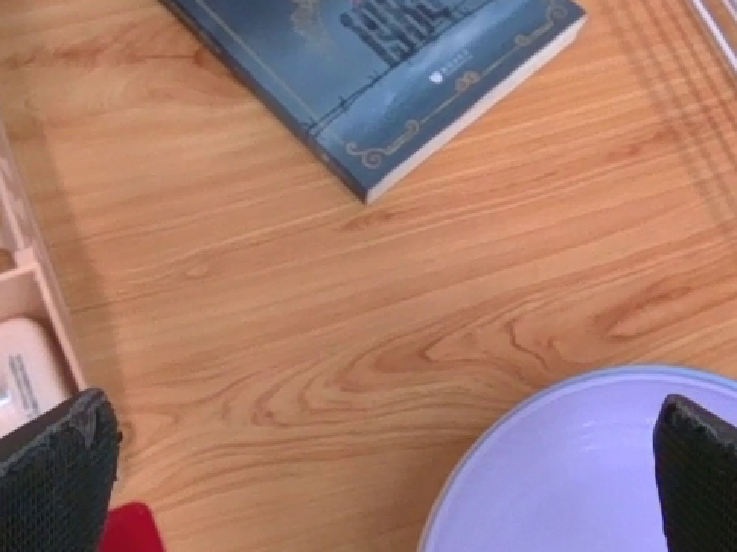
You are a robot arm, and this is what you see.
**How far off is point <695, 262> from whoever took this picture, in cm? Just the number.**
45.8

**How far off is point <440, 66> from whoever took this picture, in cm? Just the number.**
46.5

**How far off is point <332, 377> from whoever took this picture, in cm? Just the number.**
42.0

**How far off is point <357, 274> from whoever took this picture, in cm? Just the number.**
44.0

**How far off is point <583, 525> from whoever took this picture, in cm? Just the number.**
39.2

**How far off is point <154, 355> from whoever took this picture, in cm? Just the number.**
41.8

